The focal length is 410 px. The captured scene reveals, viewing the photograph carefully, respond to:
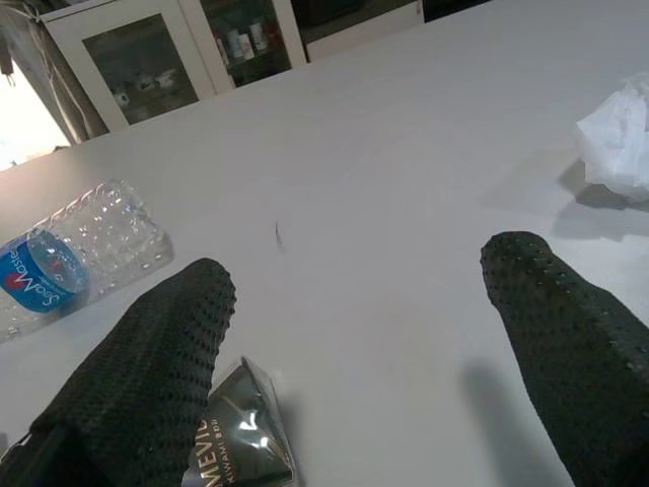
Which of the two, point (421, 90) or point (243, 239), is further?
point (421, 90)

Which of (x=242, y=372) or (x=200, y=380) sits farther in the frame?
(x=242, y=372)

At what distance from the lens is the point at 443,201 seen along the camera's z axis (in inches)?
9.70

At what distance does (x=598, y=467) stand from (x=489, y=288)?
0.048 metres

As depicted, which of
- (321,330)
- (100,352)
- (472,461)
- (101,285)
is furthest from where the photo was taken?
(101,285)

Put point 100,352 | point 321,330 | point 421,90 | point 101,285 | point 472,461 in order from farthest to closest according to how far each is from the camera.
point 421,90, point 101,285, point 321,330, point 472,461, point 100,352

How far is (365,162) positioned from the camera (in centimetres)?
31.0

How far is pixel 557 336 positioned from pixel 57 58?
4.756ft

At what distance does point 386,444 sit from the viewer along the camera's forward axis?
0.144 metres

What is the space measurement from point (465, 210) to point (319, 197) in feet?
0.323

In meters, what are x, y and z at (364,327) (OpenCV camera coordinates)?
(0.016, 0.038, 0.186)

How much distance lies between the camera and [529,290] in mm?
82

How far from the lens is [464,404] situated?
0.486 ft

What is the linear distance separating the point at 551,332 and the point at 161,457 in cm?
7.0

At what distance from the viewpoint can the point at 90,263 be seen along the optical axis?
259 mm

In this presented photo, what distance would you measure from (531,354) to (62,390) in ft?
0.270

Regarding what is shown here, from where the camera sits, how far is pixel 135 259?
0.879 ft

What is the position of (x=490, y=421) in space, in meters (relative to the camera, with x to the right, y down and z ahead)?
(0.056, 0.061, 0.141)

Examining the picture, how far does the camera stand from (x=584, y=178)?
229mm

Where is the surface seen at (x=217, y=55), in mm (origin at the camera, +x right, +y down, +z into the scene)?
(-325, -548, 1212)

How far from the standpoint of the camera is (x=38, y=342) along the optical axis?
0.802 feet

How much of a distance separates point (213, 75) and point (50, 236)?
1.113 metres

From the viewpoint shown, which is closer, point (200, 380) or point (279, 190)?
point (200, 380)
